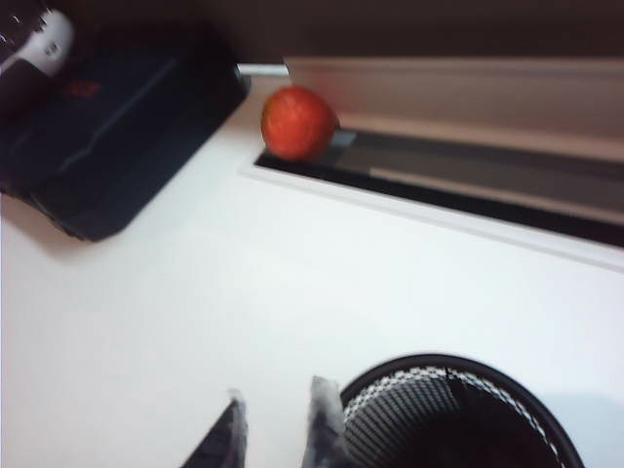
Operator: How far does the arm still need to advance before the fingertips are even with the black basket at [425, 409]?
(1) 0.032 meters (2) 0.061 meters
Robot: 2
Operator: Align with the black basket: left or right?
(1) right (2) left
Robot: 1
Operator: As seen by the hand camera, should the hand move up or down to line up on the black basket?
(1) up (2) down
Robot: 2
